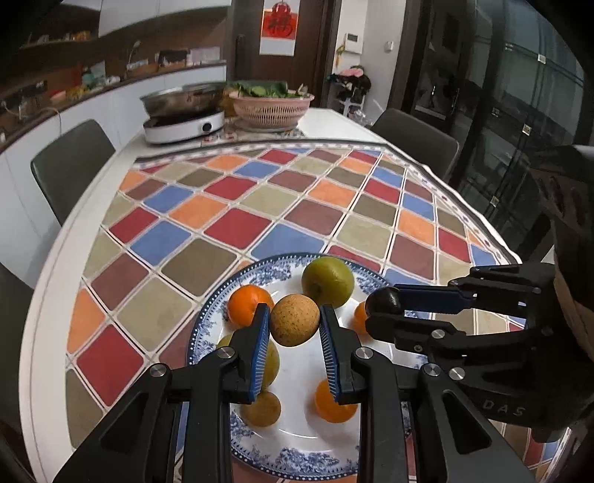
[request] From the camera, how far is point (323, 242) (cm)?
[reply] About 28.3 cm.
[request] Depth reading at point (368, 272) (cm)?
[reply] Looks like 23.7 cm.
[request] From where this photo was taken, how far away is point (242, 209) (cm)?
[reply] Around 31.6 cm.
